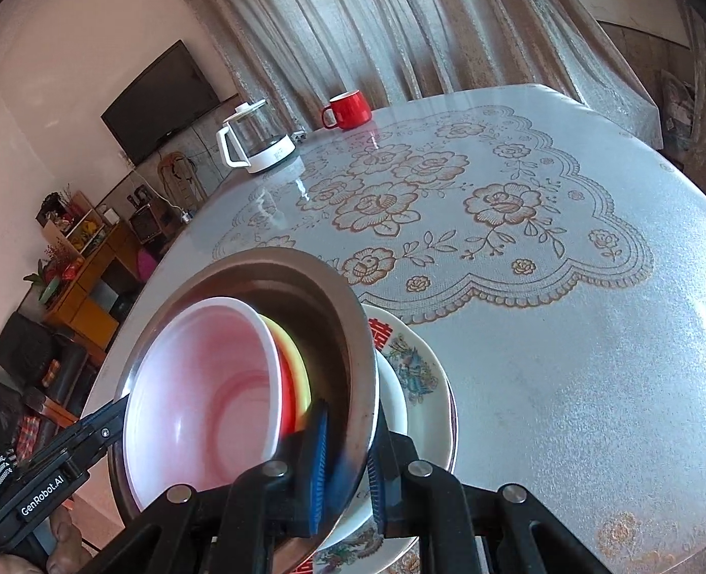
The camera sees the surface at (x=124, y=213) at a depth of 2.35 meters.
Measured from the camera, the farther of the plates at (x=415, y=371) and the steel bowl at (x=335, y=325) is the plates.
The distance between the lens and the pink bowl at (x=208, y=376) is 0.16 meters.
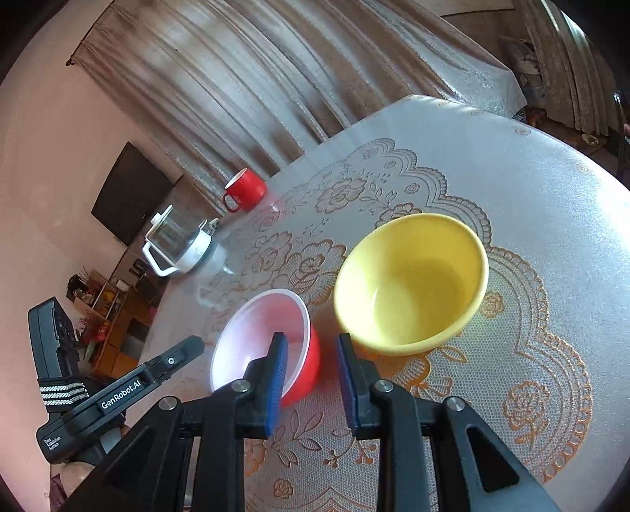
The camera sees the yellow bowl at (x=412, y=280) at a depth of 0.19 meters.
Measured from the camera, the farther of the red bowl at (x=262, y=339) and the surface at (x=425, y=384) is the red bowl at (x=262, y=339).
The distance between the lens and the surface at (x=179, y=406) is 0.07 meters.
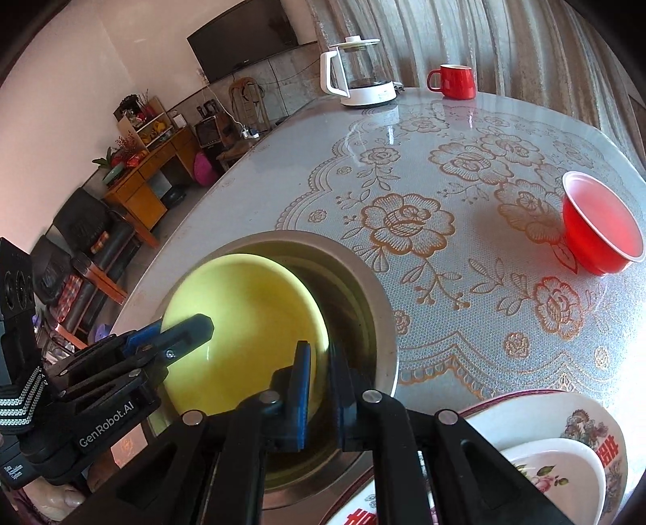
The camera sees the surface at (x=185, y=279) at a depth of 0.15 meters.
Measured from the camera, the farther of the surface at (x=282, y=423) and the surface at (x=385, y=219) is the surface at (x=385, y=219).
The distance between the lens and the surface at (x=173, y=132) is 2.10 meters.
